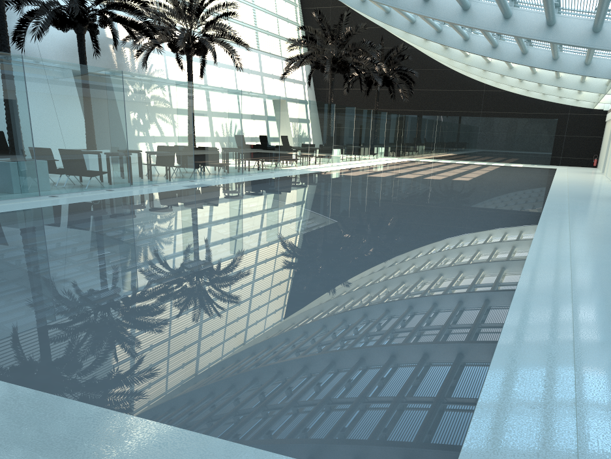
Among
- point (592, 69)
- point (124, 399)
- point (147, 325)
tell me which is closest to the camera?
point (124, 399)

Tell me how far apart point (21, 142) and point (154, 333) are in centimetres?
899

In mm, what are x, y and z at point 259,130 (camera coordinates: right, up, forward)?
(-1588, 3344, 20909)

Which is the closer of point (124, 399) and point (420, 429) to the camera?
point (420, 429)

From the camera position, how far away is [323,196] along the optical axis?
48.0 ft

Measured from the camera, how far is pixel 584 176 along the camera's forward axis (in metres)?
26.5

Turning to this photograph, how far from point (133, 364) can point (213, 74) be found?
2816 centimetres

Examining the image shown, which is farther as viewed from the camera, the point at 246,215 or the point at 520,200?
the point at 520,200

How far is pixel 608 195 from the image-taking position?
17.4 metres

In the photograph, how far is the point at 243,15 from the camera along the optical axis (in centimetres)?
3418

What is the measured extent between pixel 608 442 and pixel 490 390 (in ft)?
2.69

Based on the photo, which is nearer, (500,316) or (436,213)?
(500,316)

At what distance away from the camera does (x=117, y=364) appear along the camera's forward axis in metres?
3.79

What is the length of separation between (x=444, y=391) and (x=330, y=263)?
3.71 metres

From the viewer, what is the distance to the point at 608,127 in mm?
32517

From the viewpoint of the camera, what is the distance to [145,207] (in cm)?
1158

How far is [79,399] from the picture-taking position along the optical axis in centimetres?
324

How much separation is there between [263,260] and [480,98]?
33.9 meters

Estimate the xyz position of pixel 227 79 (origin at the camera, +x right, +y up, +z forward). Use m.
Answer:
(-4.04, 7.55, 31.58)

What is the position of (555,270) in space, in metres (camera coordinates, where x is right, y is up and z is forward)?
(3.11, -0.51, 7.08)

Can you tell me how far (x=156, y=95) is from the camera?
15613mm

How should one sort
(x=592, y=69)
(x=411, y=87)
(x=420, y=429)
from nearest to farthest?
1. (x=420, y=429)
2. (x=592, y=69)
3. (x=411, y=87)

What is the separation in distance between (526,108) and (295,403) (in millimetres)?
37296
